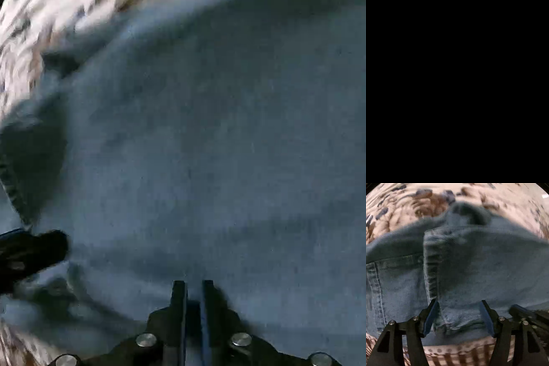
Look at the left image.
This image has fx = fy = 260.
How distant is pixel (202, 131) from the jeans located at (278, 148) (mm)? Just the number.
34
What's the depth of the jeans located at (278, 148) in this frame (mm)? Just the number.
95
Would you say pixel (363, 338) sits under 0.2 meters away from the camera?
yes
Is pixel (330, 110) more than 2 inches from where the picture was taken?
yes
